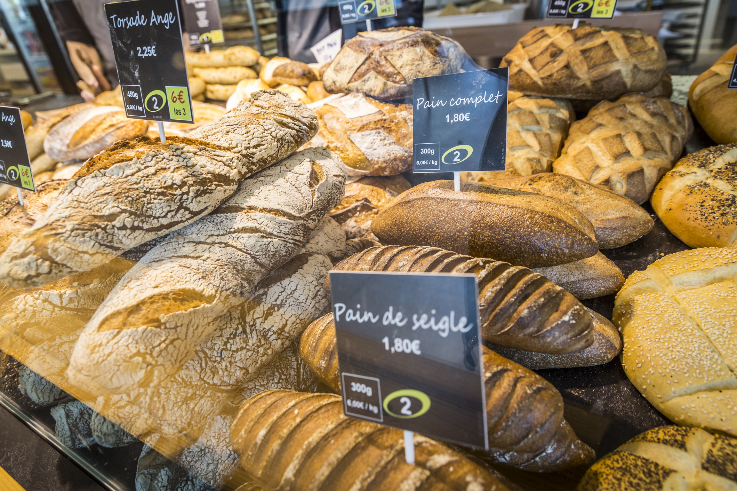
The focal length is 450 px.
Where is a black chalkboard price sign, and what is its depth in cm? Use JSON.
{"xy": [411, 352], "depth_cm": 28.3}
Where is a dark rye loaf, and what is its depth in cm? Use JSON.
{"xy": [486, 225], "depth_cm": 45.8}
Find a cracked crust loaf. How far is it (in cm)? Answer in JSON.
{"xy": [204, 274], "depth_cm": 39.7}
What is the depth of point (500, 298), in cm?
37.2
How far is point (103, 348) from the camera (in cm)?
35.0
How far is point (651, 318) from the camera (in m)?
0.436
